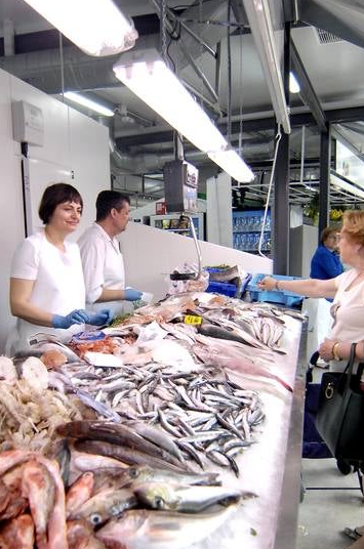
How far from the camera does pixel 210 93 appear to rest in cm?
759

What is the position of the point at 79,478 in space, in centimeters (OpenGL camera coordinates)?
(-28, -56, -128)

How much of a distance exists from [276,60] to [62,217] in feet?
6.49

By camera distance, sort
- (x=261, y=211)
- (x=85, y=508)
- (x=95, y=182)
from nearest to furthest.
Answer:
(x=85, y=508) → (x=95, y=182) → (x=261, y=211)

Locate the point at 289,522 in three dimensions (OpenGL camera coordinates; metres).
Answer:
(0.29, -0.67, -1.29)

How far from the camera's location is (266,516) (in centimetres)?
134

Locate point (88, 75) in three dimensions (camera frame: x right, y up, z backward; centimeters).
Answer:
(-114, 239, -602)

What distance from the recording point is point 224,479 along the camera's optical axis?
149 centimetres

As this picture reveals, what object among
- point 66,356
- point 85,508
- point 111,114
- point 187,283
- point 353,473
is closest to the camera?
point 85,508

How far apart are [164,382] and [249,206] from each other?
614 inches

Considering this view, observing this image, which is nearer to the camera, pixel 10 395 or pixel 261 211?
pixel 10 395

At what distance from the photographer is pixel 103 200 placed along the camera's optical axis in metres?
4.39

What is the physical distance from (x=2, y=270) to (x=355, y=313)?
2.85 metres

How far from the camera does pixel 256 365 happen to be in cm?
271

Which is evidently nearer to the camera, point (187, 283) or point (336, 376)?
point (336, 376)

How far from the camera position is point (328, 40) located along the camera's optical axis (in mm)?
6511

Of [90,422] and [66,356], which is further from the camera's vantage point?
[66,356]

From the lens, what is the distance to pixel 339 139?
11441 mm

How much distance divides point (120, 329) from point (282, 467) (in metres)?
1.66

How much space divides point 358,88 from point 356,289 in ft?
24.0

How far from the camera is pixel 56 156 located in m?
5.11

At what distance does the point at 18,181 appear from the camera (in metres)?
4.43

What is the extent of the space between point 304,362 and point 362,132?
32.4 feet
